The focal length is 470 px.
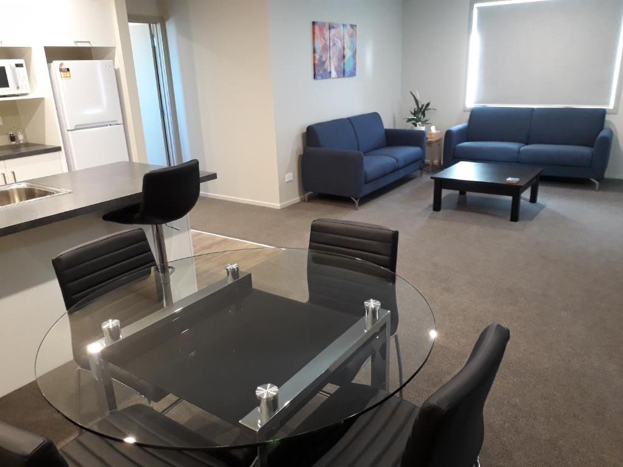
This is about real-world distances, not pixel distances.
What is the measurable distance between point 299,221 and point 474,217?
1.77m

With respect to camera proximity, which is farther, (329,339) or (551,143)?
(551,143)

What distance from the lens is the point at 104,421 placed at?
4.30ft

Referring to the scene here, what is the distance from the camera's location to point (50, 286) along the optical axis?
8.12 feet

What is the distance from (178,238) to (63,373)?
5.49 feet

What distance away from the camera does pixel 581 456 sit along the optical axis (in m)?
1.90

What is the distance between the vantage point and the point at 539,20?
19.8 feet

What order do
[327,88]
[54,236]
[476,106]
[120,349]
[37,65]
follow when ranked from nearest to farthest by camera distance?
[120,349]
[54,236]
[37,65]
[327,88]
[476,106]

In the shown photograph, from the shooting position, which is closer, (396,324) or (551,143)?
(396,324)

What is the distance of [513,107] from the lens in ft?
21.1

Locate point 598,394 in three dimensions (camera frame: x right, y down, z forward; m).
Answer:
(1.36, 0.76, 2.24)

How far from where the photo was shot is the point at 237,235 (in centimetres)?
452

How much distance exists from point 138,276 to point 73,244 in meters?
0.67

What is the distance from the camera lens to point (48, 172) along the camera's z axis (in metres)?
4.12

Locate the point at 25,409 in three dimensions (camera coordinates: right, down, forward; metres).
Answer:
(-1.36, 0.84, 2.26)

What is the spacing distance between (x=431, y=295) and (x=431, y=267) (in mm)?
468

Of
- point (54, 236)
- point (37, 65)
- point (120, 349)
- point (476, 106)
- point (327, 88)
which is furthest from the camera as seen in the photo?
point (476, 106)

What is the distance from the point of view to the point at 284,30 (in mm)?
4926

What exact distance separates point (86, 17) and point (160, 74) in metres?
1.67

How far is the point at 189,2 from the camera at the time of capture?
207 inches

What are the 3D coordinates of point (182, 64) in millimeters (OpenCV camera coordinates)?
(-1511, -1989, 5562)

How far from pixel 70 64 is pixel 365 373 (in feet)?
12.6

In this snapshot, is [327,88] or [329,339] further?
[327,88]
